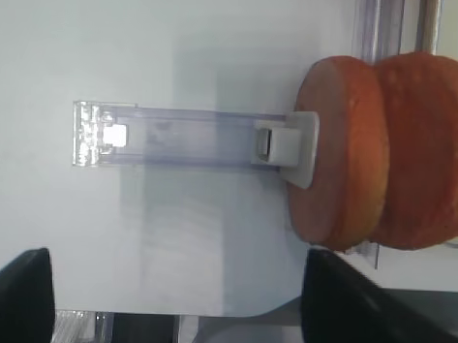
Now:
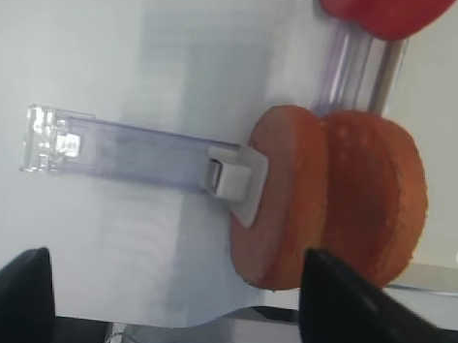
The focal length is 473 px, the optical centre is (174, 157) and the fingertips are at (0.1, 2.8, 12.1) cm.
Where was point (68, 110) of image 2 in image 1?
[110, 102]
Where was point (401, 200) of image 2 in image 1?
out of view
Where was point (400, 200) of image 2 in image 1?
out of view
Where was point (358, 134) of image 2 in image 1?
[409, 73]
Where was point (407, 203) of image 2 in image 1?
out of view
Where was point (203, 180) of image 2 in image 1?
[254, 154]
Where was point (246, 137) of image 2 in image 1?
[291, 105]
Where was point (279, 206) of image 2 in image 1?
[337, 153]
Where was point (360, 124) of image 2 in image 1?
[410, 63]
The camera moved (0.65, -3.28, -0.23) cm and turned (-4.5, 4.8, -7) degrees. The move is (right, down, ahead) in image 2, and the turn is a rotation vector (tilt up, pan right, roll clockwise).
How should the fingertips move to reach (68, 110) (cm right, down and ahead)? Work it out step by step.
Same point in image 1: (110, 102)
Lens distortion: small
Without the rotation = (110, 102) rotated by (4.5, -4.8, 7) degrees = (78, 53)
Parallax in y = 53 - 110 = -57 px
Pixels from centre = 53 - 157 = -104 px
Depth = (focal length * move down - pixels from centre * move ahead) / parallax = (473 * (-3.28) - (-104) * (-0.23)) / (-57) = (-1551.44 - 23.92) / (-57) = -1575.36 / (-57) = 27.6 cm
Right of the camera = (x - centre x) * depth / focal length = (68 - 174) * 27.6 / 473 = -6.2 cm
Down from the camera = (y - centre y) * depth / focal length = (110 - 157) * 27.6 / 473 = -2.7 cm
Offset = (right, down, depth) - fingertips = (-6.2, -2.7, 27.6) - (0.1, 2.8, 12.1) = (-6.3, -5.5, 15.5) cm
Is that point where the fingertips would close? no
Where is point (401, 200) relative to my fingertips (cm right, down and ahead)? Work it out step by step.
Same point in image 1: out of view, so can't triangulate
Estimated depth ≈ 20.7 cm
Right of the camera ≈ 9.8 cm
Down from the camera ≈ 1.8 cm
Offset = (right, down, depth) - fingertips = (9.8, 1.8, 20.7) - (0.1, 2.8, 12.1) = (9.7, -1.0, 8.6) cm
Is that point where the fingertips would close? no
